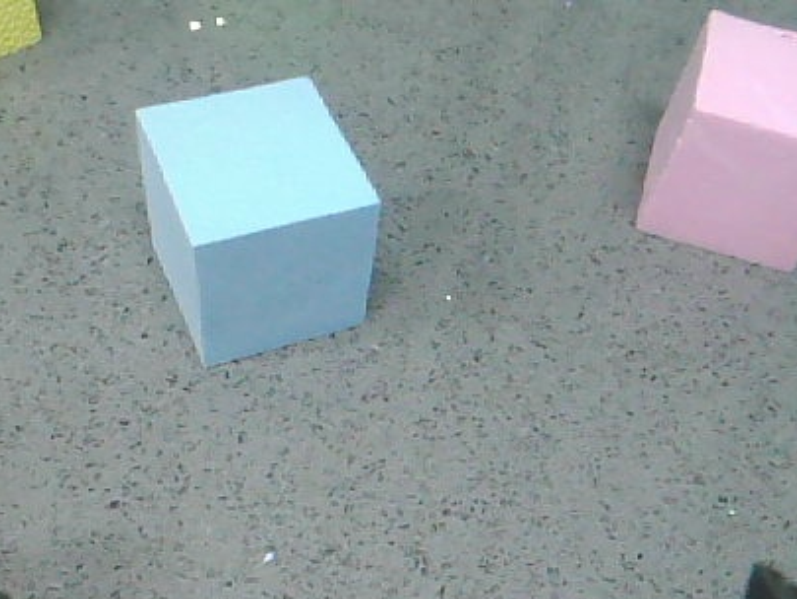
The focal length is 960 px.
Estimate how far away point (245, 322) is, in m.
0.315
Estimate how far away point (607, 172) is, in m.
0.399
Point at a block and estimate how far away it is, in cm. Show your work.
Location: (264, 205)
Opposite edges: (239, 91), (289, 342)
Span in the image = √((289 - 239)² + (342 - 91)²) = 256 px
Physical span ≈ 8.2 cm
Distance from the camera = focal length × physical span / span in the image = 960 × 8.2 / 256 = 30.7 cm
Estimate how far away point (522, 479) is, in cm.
31.6
